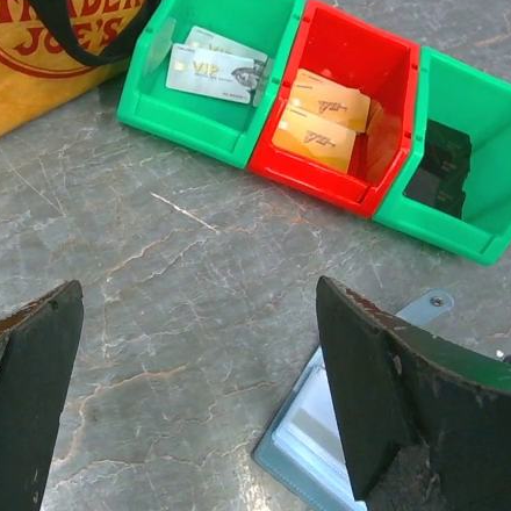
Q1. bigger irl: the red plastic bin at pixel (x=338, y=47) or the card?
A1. The red plastic bin

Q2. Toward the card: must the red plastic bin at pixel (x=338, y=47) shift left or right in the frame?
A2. Left

